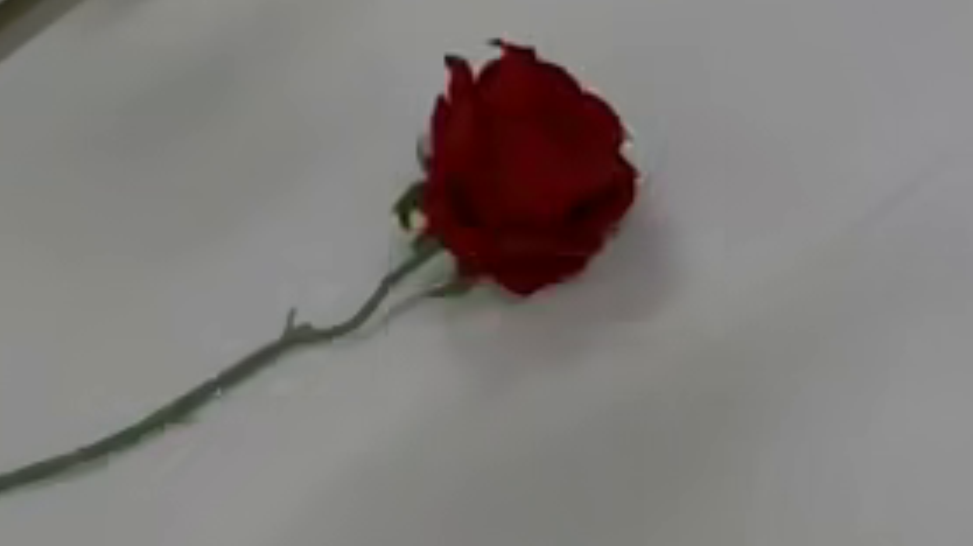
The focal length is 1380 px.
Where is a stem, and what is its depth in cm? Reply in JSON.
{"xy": [295, 334], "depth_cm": 54.7}
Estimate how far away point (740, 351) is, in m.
0.458
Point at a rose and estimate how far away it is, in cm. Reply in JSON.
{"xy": [516, 173], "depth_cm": 48.8}
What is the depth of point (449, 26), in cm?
61.7
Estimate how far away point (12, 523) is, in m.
0.554
